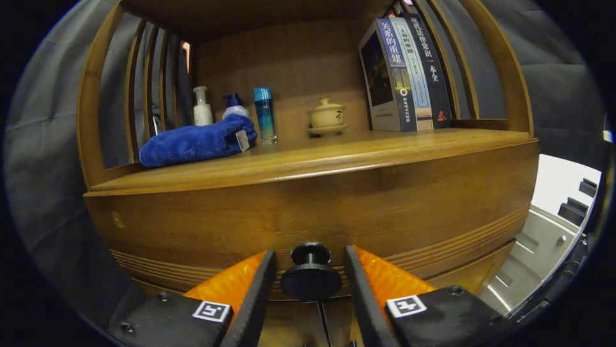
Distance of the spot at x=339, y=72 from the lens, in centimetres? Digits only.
49.2
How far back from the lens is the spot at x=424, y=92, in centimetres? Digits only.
31.0
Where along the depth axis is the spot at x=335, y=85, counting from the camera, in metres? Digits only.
0.501
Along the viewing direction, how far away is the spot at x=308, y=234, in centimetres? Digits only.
15.8
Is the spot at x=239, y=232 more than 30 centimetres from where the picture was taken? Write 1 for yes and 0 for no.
0
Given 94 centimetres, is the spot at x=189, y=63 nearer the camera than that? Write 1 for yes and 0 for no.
1
